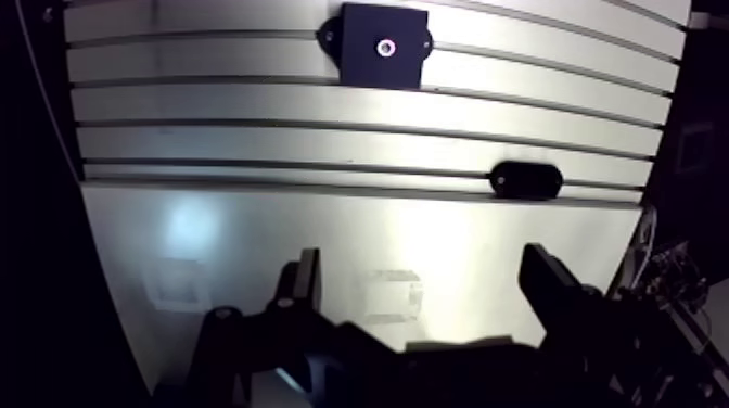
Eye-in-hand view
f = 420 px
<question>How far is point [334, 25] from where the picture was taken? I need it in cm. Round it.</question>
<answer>39cm.</answer>
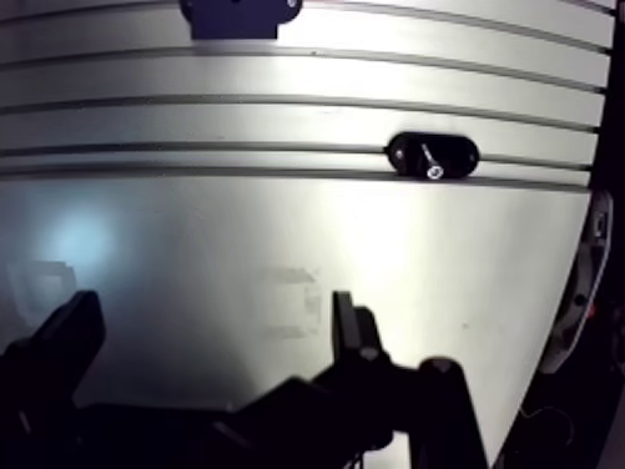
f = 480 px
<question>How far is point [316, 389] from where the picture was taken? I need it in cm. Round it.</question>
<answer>10cm.</answer>
